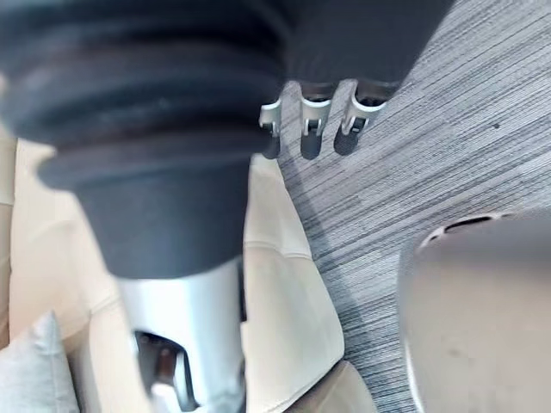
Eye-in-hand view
Q: Tell me the distance between the camera and point (422, 151). Use inches. Use a full sentence.
A: The distance between the lens and point (422, 151) is 24.1in.
Q: Say which is more distant from the camera: point (490, 21) or point (271, 268). Use a full sentence.
A: Of point (490, 21) and point (271, 268), the camera is farther from point (490, 21).
Q: What distance separates point (210, 122) from the camera? Use inches. Use a full sentence.
A: The depth of point (210, 122) is 1.8in.
Q: What's the range from the camera to point (378, 289)? Use inches. Use a full sentence.
A: The camera's distance to point (378, 289) comes out to 23.3in.
Q: Estimate how far from the lens point (488, 317) is. Use inches. Use a full sentence.
A: The distance from the camera to point (488, 317) is 3.7in.
Q: Please tell me the depth of point (452, 97) as seen from the camera. Use inches. Use a full sentence.
A: Seen from the camera, point (452, 97) lies at a depth of 23.7in.
